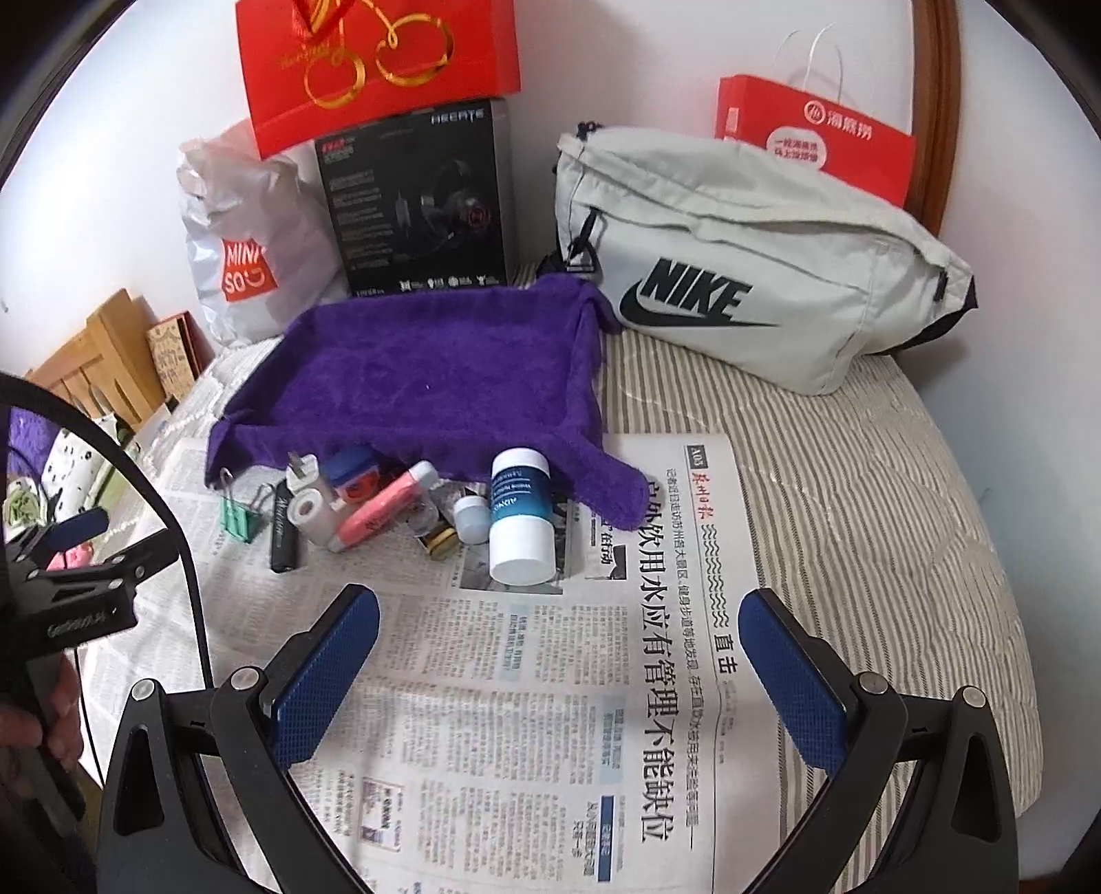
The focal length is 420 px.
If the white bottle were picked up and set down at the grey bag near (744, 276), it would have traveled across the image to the right.
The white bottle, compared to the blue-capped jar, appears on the right side in the image.
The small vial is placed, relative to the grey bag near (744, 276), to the left in this shot.
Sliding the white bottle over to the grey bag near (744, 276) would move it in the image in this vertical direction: up.
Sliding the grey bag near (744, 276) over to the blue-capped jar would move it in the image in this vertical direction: down.
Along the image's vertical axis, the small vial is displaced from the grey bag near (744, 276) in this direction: down.
